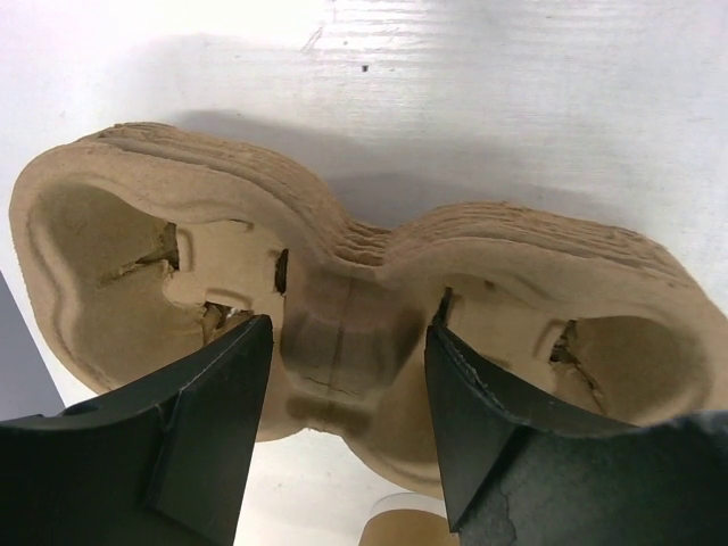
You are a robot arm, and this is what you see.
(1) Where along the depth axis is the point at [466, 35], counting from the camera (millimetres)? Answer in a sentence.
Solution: The camera is separated from the point at [466, 35] by 147 millimetres.
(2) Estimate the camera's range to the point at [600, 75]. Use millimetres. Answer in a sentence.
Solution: The camera sees the point at [600, 75] at a depth of 145 millimetres.
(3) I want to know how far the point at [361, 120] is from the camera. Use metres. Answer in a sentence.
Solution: Measured from the camera, the point at [361, 120] is 0.167 metres away.
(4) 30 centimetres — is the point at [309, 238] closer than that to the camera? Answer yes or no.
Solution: Yes.
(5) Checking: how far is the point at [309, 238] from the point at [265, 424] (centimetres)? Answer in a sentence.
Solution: The point at [309, 238] and the point at [265, 424] sit about 7.6 centimetres from each other.
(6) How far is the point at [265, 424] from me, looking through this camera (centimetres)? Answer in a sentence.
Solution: The point at [265, 424] sits 15.9 centimetres from the camera.
